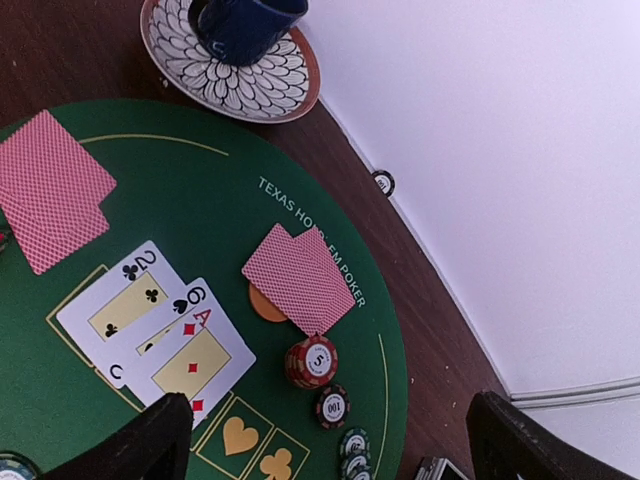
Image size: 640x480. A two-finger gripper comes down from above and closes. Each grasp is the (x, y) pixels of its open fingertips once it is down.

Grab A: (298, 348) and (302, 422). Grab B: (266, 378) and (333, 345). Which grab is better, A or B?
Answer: B

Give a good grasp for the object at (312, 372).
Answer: [[301, 325], [303, 399]]

